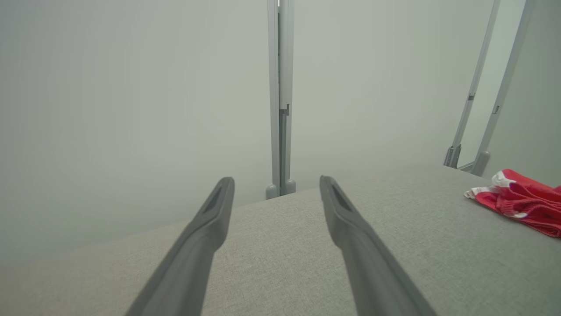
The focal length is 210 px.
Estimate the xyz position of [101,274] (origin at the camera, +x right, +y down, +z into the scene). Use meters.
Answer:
(-0.225, 0.134, 0.261)

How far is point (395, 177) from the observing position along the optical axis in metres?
0.51

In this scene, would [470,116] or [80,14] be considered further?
[470,116]

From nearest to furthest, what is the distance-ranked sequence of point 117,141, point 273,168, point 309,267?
point 309,267 < point 117,141 < point 273,168

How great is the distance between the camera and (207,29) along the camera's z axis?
49.0 centimetres

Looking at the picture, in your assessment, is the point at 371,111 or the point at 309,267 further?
the point at 371,111

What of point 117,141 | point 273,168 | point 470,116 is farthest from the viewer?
point 470,116

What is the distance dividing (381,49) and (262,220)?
0.70 metres

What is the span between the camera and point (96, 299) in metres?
0.23

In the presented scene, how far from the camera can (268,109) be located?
63.1 cm

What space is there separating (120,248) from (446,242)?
1.530 ft

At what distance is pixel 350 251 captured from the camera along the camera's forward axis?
0.235 feet

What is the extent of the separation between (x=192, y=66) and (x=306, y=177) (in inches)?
19.73

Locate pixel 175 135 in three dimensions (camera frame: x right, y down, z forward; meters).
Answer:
(-0.266, -0.082, 0.541)

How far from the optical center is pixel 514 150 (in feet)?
2.87

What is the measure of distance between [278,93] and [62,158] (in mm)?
541

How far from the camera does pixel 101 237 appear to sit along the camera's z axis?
0.54 meters

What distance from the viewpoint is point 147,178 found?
1.789ft

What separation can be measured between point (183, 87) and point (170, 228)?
336mm

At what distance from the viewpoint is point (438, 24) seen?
0.77 metres

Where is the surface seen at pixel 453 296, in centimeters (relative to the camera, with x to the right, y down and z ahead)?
(18.4, 13.7, 22.0)

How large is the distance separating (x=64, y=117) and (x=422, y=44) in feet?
3.60

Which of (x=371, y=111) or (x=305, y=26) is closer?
(x=305, y=26)
